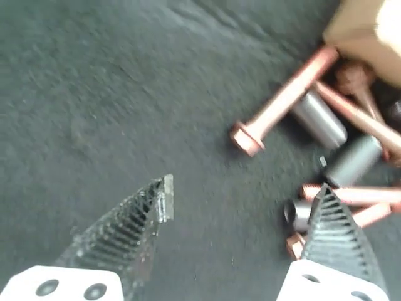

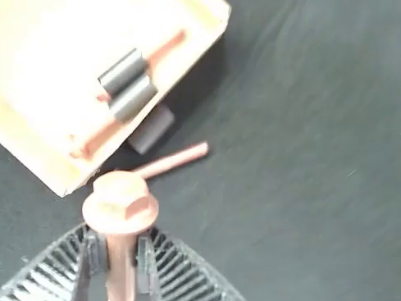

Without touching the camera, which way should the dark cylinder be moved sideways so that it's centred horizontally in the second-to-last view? left
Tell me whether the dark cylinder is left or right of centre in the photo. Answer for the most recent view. left
